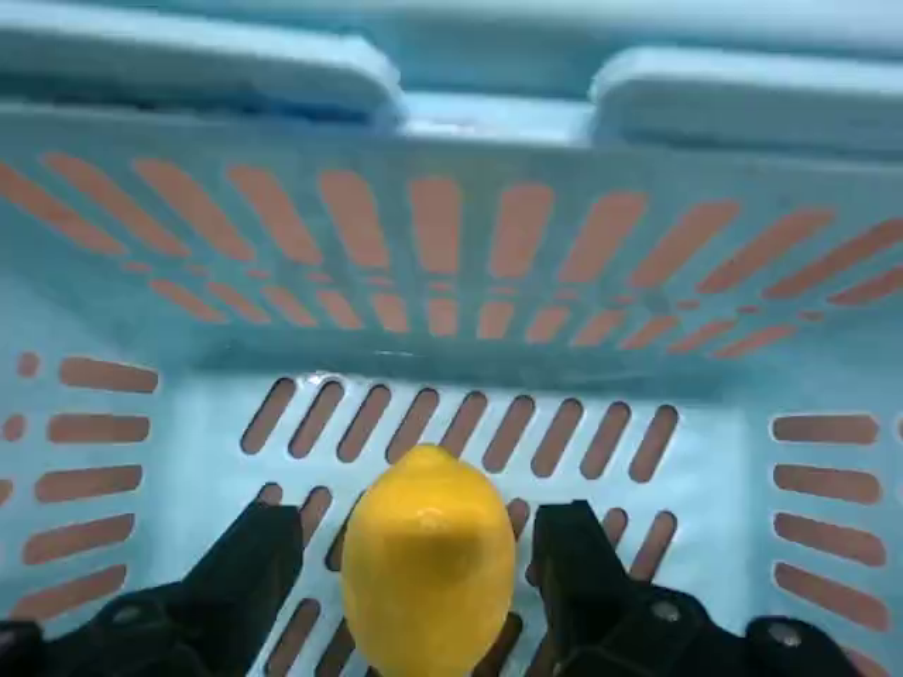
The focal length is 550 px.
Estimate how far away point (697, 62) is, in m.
0.08
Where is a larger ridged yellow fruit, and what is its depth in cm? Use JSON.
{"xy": [428, 557], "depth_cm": 18.5}
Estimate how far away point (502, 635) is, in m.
0.23
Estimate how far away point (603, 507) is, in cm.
24.0
